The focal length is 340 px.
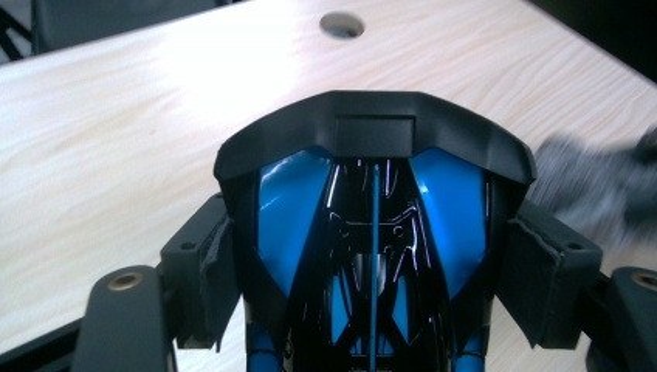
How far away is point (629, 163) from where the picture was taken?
16.6 cm

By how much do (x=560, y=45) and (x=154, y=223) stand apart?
46.2 cm

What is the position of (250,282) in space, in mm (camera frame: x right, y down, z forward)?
(-18, 23, 78)

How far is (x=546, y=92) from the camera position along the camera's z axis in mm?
344

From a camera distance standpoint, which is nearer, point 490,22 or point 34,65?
point 34,65

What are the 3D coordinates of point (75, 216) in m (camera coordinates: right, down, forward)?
(-0.171, 0.020, 0.225)

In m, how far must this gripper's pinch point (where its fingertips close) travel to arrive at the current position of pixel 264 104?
0.208

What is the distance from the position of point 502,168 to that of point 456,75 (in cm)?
30.9

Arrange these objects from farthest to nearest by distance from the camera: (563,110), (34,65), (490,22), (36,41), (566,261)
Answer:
(36,41) → (490,22) → (563,110) → (34,65) → (566,261)

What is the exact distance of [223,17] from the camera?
0.350 metres

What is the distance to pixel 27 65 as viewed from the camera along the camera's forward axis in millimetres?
288

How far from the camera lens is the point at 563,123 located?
322 mm

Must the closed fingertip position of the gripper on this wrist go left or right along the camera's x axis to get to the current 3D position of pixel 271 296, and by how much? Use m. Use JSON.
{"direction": "left", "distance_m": 0.023}

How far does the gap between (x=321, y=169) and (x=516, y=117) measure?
313 mm

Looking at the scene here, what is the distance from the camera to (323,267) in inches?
2.96

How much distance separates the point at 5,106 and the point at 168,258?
1.016 feet

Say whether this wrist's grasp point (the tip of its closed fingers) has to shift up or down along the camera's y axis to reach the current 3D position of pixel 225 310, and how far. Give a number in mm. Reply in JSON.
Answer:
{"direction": "down", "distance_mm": 20}

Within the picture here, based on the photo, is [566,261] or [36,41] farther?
[36,41]

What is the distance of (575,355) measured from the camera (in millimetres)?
213

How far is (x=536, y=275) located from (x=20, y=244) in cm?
27.9

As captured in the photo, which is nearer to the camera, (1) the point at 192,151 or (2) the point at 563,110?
(1) the point at 192,151

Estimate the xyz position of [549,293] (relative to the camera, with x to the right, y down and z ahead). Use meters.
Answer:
(0.043, 0.021, 0.064)

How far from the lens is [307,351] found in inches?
3.06

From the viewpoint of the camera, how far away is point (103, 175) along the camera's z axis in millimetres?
242

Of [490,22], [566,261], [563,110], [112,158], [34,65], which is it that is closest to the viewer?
[566,261]

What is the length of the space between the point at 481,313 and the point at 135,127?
0.916ft

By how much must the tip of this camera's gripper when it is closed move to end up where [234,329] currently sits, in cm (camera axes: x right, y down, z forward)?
(-6.6, 7.8, 8.7)
